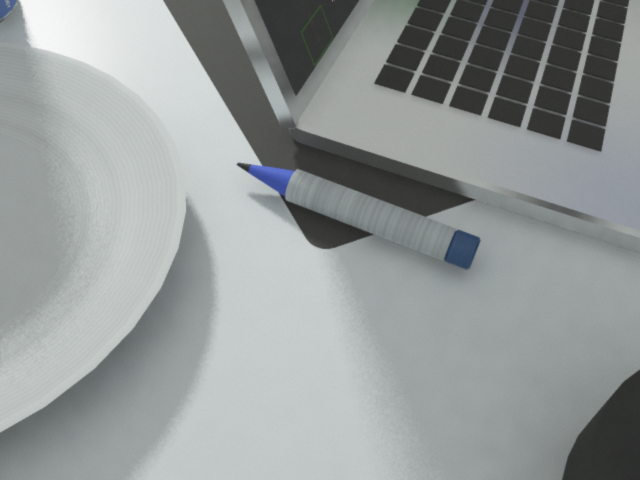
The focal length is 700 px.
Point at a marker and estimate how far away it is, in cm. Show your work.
Pixel: (370, 214)
Edge pixels: (237, 162), (474, 254)
Size in the image = √((474 − 237)² + (254 − 162)²) = 254 px
Real size ≈ 10.9 cm
Depth = focal length × real size ÷ size in the image = 700 × 10.9 ÷ 254 = 30.0 cm
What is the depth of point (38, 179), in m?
0.299
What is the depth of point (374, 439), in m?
0.241
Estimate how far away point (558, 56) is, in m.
0.368
